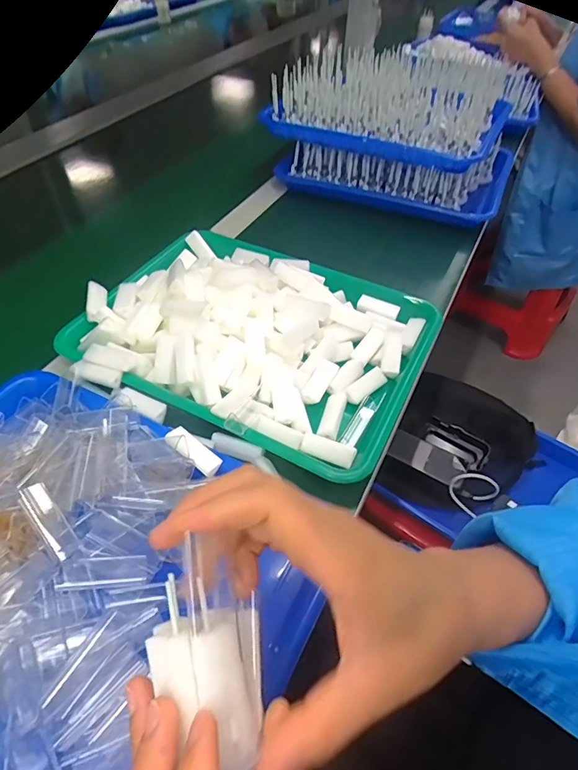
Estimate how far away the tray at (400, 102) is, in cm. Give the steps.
Endpoints: (273, 75), (504, 123)
Actual span ~ 36.5 cm
Span in the image = sqrt((504 - 273)**2 + (123 - 75)**2) = 236 px
Focal length ~ 460 px
Distance = focal length * actual span / span in the image = 460 * 36.5 / 236 = 71.1 cm
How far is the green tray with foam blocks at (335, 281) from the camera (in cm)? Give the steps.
Endpoints: (62, 328), (374, 472)
Actual span ~ 34.8 cm
Span in the image = sqrt((374 - 62)**2 + (472 - 328)**2) = 344 px
Distance = focal length * actual span / span in the image = 460 * 34.8 / 344 = 46.5 cm
